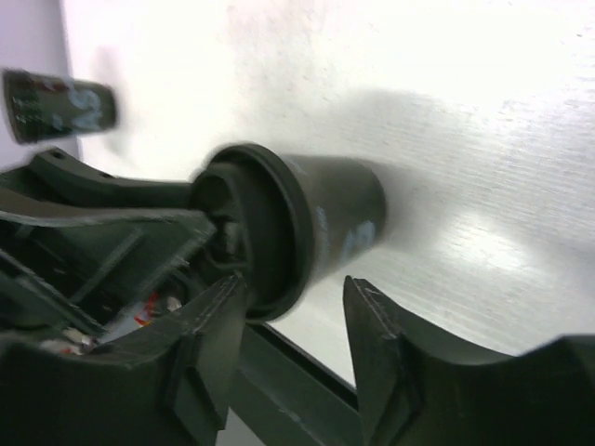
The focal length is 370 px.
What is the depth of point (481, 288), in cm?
20.0
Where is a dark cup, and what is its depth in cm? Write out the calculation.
Location: (48, 107)
Edge pixels: (57, 77), (63, 136)
Size in pixels = sqrt((63 - 57)^2 + (136 - 77)^2) = 59 px
Physical size ≈ 7.0 cm
Depth = focal length * physical size / size in pixels = 370 * 7.0 / 59 = 43.9 cm
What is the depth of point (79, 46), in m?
0.537
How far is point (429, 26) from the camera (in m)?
0.191
